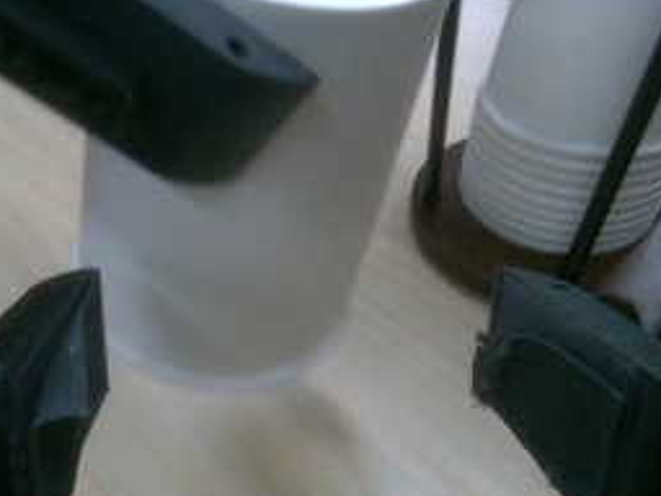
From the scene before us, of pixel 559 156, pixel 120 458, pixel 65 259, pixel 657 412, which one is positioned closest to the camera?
pixel 657 412

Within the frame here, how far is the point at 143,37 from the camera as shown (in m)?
0.06

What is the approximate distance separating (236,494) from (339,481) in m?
0.03

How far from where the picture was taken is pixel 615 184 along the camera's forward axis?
0.19 meters

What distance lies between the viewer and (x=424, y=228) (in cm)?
24.5

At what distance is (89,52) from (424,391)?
0.17 meters

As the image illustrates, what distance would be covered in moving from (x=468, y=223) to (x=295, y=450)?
0.388 feet

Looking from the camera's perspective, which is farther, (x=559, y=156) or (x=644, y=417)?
(x=559, y=156)

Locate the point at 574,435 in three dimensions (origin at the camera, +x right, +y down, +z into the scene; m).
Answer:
(0.032, 0.025, 0.080)

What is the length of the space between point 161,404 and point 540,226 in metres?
0.15

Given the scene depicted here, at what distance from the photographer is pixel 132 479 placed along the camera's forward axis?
0.18m

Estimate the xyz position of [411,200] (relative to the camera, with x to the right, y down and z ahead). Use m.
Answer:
(0.035, -0.021, 0.261)

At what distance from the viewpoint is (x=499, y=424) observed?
0.631ft

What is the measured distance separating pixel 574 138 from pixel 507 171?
2.7cm

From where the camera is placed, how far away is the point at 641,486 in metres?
0.07

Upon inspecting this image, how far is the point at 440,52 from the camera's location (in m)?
0.20

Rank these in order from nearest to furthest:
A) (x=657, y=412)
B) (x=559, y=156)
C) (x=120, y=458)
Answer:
(x=657, y=412) → (x=120, y=458) → (x=559, y=156)

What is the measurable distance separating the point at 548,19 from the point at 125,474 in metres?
0.20

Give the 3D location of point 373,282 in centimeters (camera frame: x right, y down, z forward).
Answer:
(1.7, 1.4, 23.6)

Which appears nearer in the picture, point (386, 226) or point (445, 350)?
point (445, 350)

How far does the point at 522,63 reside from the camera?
0.20m

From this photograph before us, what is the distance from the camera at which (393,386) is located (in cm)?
20.2

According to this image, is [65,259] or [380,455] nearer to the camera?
[380,455]
